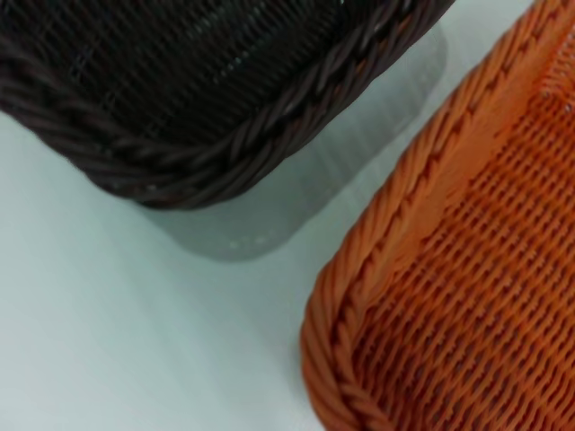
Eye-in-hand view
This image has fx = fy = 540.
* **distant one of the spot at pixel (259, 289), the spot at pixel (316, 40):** spot at pixel (316, 40)
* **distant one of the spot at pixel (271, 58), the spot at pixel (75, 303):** spot at pixel (271, 58)
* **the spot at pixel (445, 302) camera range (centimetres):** 25.2
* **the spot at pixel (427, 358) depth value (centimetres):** 24.1
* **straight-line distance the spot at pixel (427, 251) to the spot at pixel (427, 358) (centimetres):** 5.0
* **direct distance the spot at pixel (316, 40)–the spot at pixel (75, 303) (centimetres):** 17.5
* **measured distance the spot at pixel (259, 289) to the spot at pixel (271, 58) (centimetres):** 11.7
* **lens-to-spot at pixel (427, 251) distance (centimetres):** 25.9
